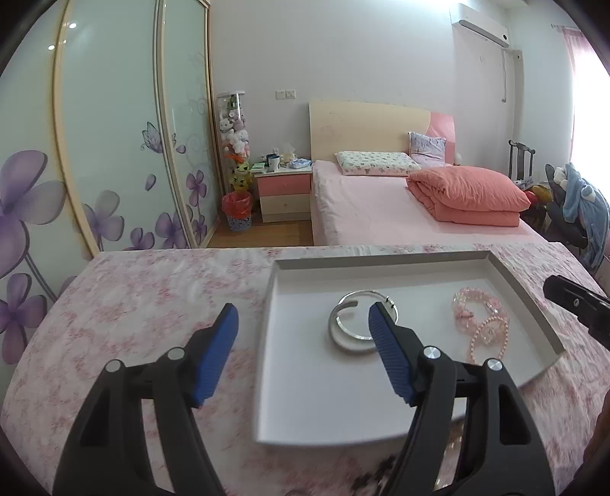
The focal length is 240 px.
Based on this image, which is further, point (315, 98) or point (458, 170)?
point (315, 98)

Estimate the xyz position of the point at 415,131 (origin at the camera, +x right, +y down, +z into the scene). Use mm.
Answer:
(1070, -1125, 1866)

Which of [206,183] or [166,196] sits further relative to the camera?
[206,183]

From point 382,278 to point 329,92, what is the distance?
6.795ft

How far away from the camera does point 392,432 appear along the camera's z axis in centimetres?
13.5

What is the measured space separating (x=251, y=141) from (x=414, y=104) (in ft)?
5.359

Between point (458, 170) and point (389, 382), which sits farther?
point (458, 170)

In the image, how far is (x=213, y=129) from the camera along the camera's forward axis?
1.849 meters

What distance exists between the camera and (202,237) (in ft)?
5.732

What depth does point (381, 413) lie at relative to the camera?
0.152m

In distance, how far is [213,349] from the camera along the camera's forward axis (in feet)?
0.251

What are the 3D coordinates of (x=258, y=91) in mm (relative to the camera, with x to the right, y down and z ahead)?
(-409, -1415, 1739)

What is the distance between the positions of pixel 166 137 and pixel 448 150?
96.94 inches

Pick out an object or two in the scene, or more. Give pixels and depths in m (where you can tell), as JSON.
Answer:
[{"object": "bed", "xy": [400, 214], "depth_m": 1.158}, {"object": "pink pearl strand", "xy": [490, 338]}, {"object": "white tray", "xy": [305, 401], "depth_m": 0.168}, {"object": "grey open cuff", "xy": [337, 336], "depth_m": 0.225}, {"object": "thin silver bangle", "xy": [393, 306]}, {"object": "pink crystal bracelet", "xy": [475, 309]}]

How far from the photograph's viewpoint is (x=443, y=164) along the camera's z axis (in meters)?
1.819

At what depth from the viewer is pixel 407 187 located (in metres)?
1.476

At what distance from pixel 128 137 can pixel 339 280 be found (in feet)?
3.996

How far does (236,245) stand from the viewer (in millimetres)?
1797
